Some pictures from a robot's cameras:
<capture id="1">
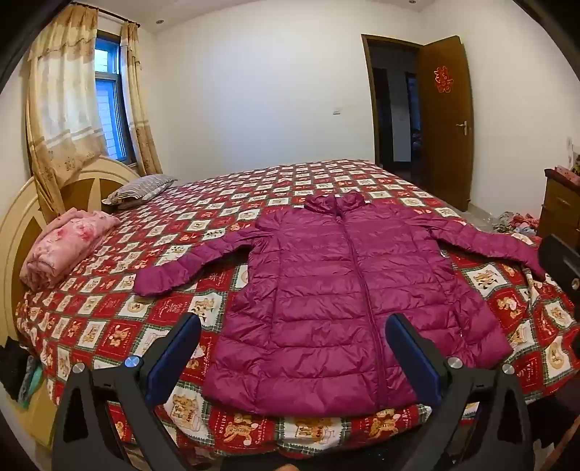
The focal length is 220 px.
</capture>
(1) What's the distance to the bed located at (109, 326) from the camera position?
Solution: about 32.5 cm
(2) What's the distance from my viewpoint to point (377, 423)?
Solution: about 18.5 cm
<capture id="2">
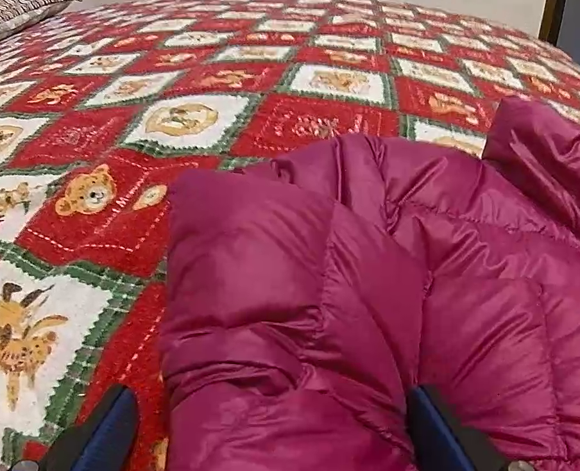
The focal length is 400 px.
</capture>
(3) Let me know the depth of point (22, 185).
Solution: about 21.4 cm
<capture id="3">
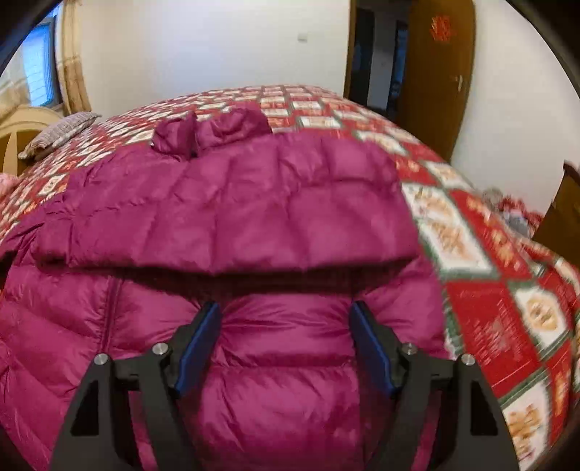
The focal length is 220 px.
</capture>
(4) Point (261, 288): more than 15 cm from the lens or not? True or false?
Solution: false
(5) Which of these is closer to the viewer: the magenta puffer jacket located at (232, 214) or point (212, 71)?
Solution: the magenta puffer jacket located at (232, 214)
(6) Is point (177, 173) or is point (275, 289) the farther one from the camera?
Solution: point (177, 173)
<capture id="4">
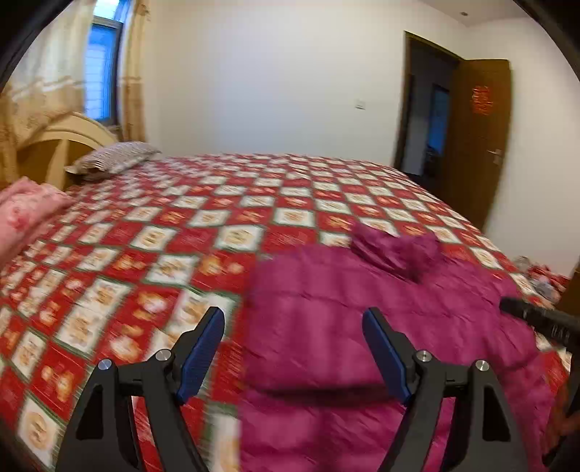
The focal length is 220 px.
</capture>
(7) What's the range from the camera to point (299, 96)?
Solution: about 165.4 cm
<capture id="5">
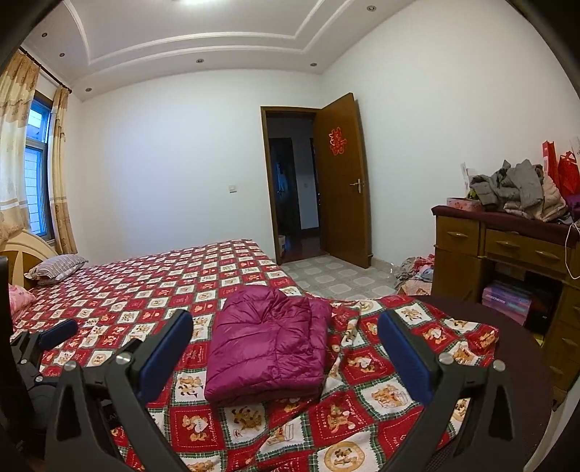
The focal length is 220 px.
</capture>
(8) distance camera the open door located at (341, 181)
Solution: about 239.3 cm
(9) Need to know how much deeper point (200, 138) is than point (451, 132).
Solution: about 104.3 cm
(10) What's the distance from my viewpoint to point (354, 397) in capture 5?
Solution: about 26.5 cm
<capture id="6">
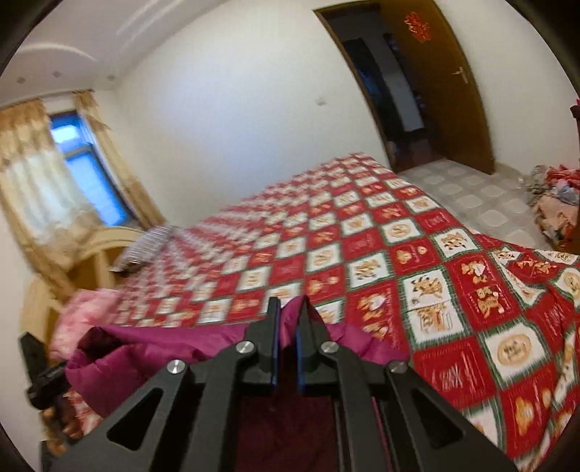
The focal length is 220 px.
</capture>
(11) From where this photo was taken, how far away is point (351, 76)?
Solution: about 154.1 cm
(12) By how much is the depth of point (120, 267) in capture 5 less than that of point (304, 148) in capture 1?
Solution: 97.2 cm
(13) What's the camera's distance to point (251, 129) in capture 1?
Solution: about 201.0 cm
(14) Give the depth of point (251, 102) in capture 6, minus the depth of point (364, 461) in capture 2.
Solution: 162.5 cm
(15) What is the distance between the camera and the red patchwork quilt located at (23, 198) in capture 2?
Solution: about 20.1 cm
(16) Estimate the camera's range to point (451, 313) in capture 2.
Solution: about 12.1 cm
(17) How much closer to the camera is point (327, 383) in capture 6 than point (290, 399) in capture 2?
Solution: 2.1 cm
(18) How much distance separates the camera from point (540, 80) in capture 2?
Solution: about 43.4 cm
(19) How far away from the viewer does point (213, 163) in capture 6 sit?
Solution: about 198.7 cm
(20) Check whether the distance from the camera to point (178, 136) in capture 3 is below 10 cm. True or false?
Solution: false
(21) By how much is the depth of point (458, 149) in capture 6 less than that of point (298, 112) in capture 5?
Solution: 86.7 cm
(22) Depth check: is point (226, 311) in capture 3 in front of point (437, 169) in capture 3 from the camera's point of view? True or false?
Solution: true
